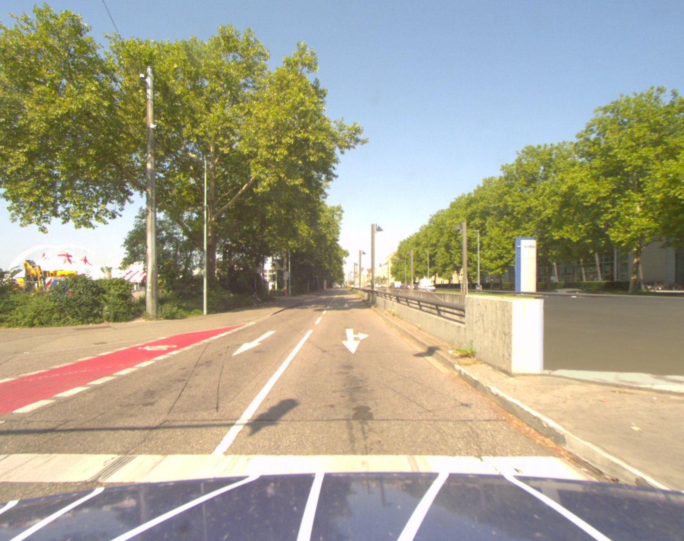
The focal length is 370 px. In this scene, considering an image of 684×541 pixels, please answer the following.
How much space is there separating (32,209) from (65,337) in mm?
7136

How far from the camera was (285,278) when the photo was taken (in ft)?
164

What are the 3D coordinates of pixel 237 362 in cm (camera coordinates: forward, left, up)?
(813, 242, -211)

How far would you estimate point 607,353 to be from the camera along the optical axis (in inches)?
185

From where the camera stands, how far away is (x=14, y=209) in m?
15.5

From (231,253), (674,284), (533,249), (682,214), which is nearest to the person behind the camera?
(682,214)

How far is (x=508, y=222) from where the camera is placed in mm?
44307

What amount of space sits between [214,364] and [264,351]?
1.72 meters

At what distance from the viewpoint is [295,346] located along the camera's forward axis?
33.3 ft

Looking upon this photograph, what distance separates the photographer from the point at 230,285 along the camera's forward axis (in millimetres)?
27686

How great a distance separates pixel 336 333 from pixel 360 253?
145ft

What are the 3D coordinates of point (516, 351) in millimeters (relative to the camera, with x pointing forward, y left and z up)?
(4966, -2291, -1089)

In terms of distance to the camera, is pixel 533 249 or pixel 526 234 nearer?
pixel 533 249

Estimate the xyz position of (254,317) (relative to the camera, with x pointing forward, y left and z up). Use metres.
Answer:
(20.02, 4.96, -2.63)

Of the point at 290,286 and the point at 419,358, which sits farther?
the point at 290,286

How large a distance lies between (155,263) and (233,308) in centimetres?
776

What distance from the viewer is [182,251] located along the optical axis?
2014 centimetres

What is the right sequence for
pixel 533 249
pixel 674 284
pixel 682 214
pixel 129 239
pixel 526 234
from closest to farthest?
pixel 129 239 < pixel 682 214 < pixel 533 249 < pixel 526 234 < pixel 674 284

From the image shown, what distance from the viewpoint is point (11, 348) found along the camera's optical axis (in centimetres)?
1032

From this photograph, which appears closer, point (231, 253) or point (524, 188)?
point (231, 253)

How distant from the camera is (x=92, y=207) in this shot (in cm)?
1606

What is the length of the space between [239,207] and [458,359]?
70.8ft

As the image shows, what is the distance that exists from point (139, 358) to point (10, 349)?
15.9 ft
